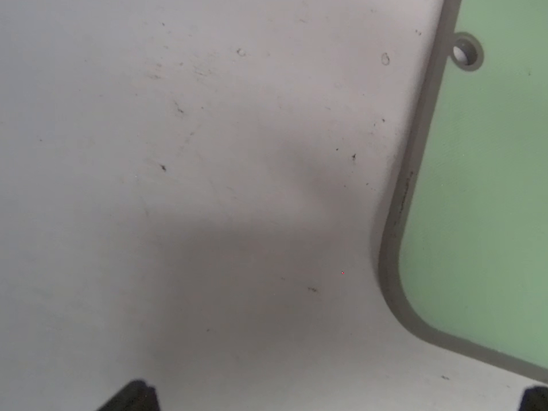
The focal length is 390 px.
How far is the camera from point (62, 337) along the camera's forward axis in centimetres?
14.0

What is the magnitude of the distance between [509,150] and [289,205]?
101mm

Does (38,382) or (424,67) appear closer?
(38,382)

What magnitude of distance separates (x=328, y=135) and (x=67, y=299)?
0.105m

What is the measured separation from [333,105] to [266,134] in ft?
0.101

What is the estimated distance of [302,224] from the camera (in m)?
0.151

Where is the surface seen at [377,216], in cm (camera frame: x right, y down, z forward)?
(4.3, 0.4, 15.3)

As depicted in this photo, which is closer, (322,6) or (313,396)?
(313,396)

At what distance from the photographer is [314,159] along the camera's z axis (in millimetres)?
155

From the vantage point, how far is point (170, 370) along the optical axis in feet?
0.460

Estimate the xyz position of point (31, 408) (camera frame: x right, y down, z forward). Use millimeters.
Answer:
(-71, 57, 136)

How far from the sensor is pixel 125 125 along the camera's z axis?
15.1 centimetres

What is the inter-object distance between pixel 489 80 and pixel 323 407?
5.80 inches

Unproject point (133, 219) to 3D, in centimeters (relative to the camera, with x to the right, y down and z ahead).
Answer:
(-4.7, 0.4, 14.7)

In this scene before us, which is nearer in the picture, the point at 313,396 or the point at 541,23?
the point at 313,396

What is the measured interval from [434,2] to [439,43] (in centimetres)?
2.3

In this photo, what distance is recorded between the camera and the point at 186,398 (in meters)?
0.139

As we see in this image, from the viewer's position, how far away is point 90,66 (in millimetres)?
154

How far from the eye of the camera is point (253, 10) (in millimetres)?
162

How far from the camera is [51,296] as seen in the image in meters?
0.141

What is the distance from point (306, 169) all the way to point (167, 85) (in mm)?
60
